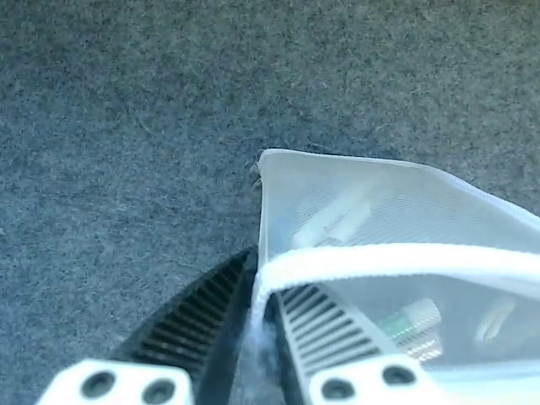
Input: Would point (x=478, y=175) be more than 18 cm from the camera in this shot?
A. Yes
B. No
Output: A
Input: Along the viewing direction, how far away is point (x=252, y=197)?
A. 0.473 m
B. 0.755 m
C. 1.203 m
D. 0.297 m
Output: D
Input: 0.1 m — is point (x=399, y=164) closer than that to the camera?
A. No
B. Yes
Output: A
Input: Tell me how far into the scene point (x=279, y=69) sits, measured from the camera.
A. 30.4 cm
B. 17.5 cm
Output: A
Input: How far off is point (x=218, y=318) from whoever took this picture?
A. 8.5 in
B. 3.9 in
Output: B
